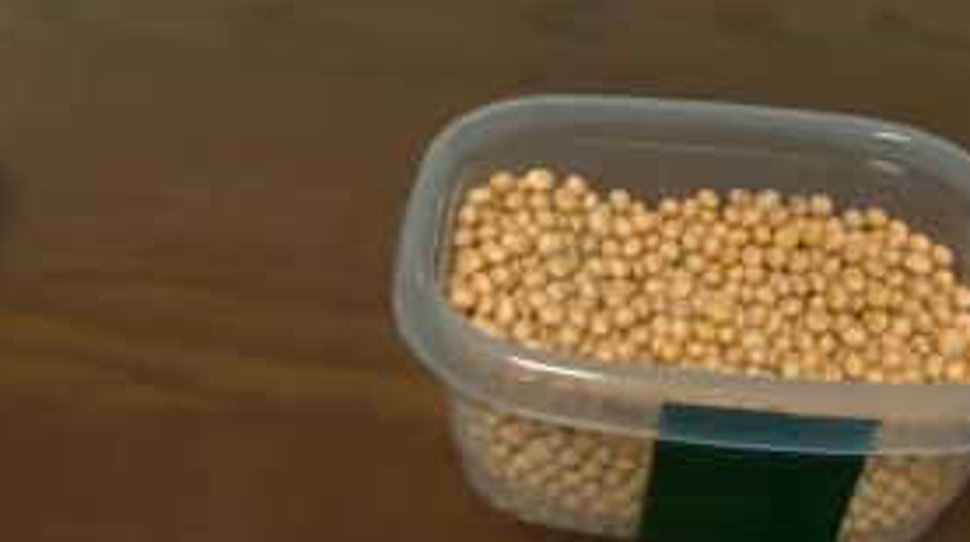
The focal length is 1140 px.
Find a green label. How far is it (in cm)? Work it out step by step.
Pixel: (744, 498)
Edges: (651, 462), (846, 506)
Apparent span = √((846 − 651)² + (506 − 462)²) = 200 px
Physical span ≈ 4.7 cm
Depth = focal length × physical span / apparent span = 1140 × 4.7 / 200 = 26.8 cm
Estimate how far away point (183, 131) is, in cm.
44.7
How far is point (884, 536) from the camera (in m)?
0.28
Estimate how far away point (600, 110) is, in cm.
33.2
